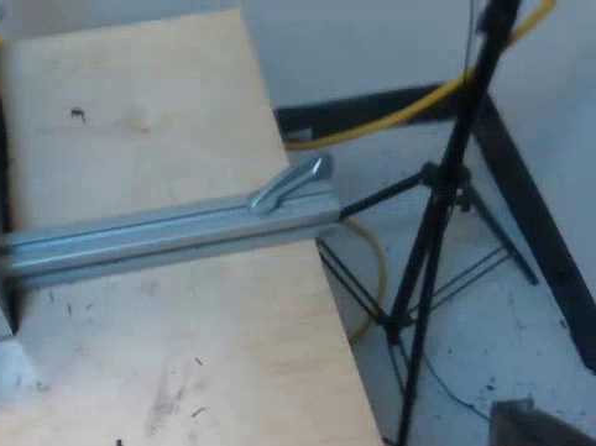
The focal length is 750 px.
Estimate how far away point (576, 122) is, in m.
1.281
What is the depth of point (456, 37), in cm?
134.8
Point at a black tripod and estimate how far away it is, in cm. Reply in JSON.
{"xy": [435, 235], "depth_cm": 103.4}
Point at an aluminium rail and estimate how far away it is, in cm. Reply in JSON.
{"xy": [162, 235], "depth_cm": 52.8}
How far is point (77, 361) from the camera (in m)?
0.502
